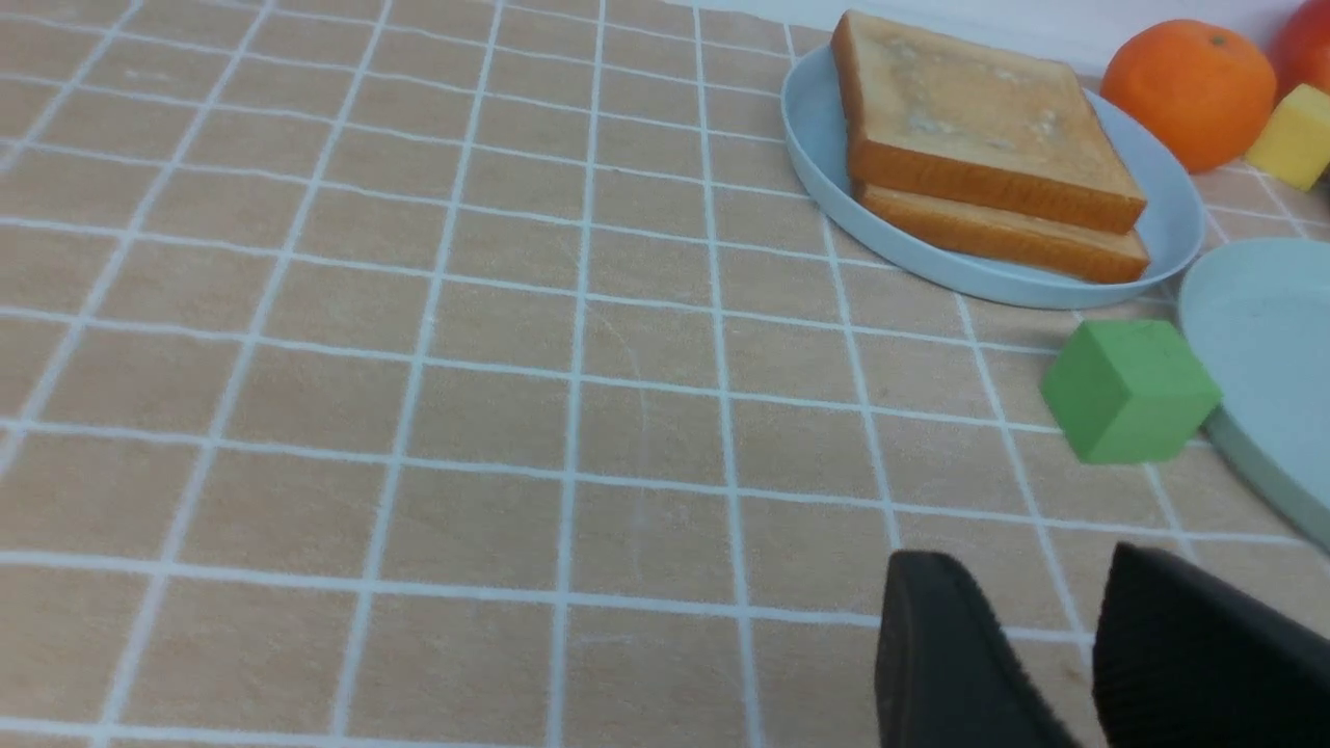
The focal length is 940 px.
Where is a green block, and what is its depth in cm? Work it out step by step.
Location: (1128, 388)
Edge pixels: (1080, 325), (1172, 456)
Span in the image = sqrt((1172 - 1080)^2 + (456 - 325)^2) = 160 px
Physical span: about 5.4 cm
Depth = focal length * physical span / span in the image = 940 * 5.4 / 160 = 31.7 cm
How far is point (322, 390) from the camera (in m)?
0.276
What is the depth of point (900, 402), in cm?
31.7
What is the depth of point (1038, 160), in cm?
37.5
